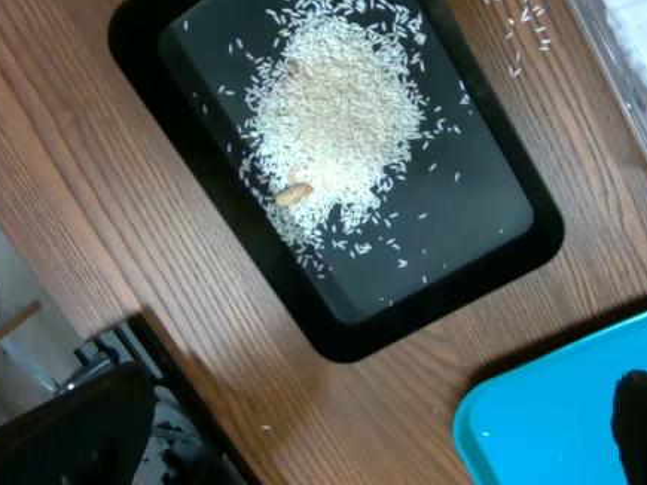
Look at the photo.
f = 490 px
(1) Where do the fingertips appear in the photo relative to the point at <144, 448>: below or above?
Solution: Above
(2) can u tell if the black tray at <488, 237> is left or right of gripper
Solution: Right
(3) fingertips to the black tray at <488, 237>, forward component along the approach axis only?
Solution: Approx. 235 millimeters
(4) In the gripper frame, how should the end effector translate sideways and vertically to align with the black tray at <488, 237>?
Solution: Right by 73 millimeters, down by 92 millimeters
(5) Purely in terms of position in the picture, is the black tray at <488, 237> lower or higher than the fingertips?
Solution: Higher
